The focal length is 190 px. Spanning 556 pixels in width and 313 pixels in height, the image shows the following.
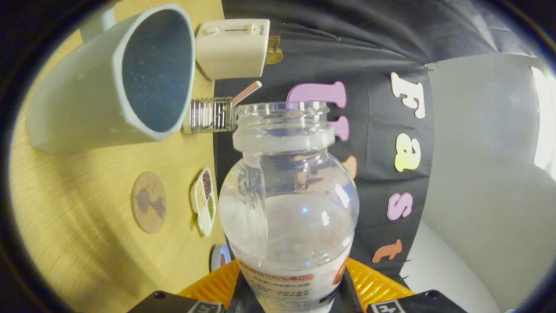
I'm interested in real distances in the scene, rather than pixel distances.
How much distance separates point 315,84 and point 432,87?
3.746 ft

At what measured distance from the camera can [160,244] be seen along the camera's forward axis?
0.615 feet

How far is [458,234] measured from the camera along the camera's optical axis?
0.985 metres

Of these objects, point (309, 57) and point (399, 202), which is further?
point (399, 202)

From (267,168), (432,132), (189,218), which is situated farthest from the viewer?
(432,132)

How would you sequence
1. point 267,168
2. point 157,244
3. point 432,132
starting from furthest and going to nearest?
point 432,132
point 157,244
point 267,168

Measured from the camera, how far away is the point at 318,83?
88.8 cm

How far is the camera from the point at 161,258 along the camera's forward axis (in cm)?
17.9

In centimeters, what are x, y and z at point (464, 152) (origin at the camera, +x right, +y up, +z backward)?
(140.0, 10.5, -97.0)

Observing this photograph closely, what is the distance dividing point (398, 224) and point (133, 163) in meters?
1.355

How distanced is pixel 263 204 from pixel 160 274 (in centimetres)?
21.1

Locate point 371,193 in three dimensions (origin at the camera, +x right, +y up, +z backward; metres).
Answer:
(0.504, -0.220, -0.949)

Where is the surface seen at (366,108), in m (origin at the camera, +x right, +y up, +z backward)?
(0.466, 0.312, -0.948)

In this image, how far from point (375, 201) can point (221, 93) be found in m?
1.004

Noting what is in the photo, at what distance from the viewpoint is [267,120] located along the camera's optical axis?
7.4 centimetres

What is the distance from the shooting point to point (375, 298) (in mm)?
63

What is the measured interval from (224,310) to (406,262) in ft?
5.549

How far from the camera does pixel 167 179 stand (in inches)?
10.00

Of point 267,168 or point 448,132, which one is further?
point 448,132

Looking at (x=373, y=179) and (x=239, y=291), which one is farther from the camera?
(x=373, y=179)

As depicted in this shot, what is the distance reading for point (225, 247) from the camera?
1.690ft

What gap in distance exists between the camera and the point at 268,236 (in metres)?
0.071

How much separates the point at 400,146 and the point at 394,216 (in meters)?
0.505
